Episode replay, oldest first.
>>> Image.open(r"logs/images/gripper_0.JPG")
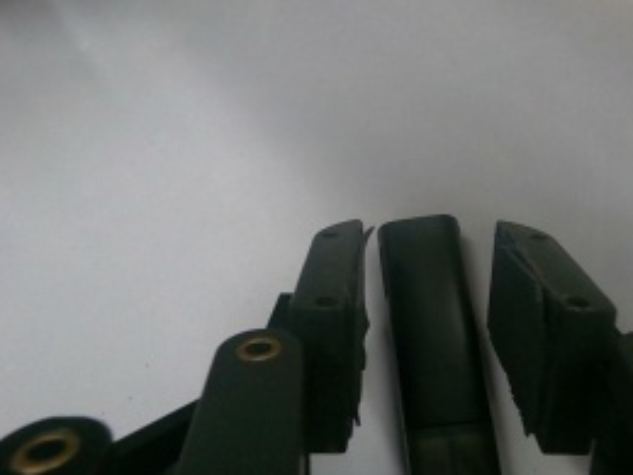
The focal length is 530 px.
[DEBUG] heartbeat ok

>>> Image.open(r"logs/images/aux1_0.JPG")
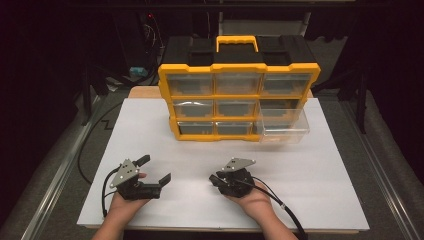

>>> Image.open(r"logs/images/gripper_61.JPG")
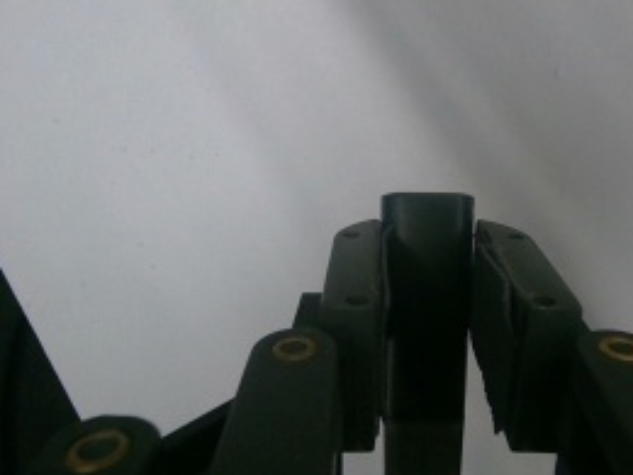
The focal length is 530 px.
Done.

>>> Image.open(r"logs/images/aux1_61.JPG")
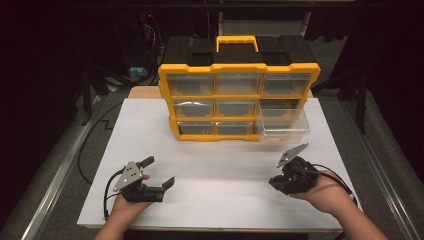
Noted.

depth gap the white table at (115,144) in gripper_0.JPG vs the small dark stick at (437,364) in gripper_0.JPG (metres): 0.06
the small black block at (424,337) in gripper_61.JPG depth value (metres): 0.10
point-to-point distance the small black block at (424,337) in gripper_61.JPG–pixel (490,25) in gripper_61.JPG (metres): 0.12
